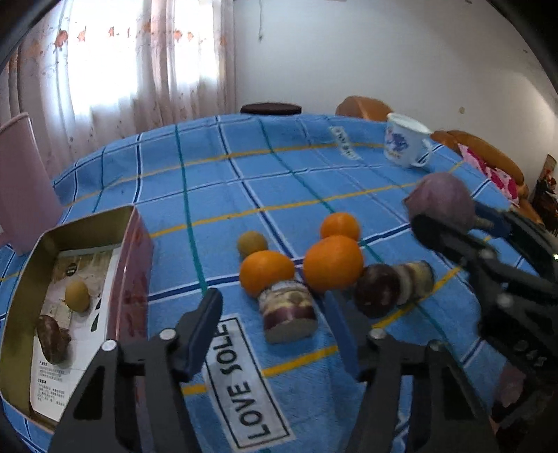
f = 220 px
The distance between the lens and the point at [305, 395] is 10.2 cm.
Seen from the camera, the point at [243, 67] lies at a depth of 182.6 cm.
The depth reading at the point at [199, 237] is 19.9 cm.
